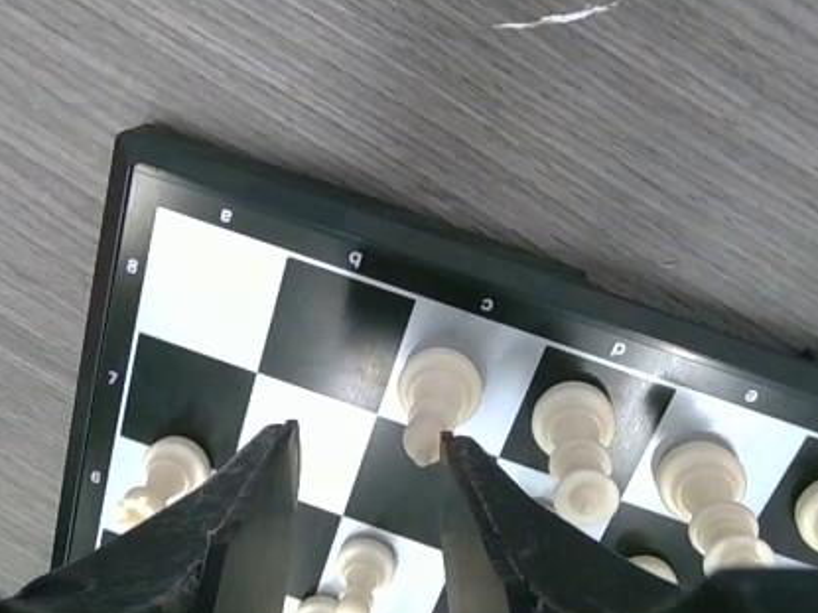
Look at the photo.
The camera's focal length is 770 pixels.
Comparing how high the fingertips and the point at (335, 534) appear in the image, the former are higher.
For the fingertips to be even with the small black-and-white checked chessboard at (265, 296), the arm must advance 0.045 m.
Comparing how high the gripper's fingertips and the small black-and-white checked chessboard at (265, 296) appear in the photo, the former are lower.
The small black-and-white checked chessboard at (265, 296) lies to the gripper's left.
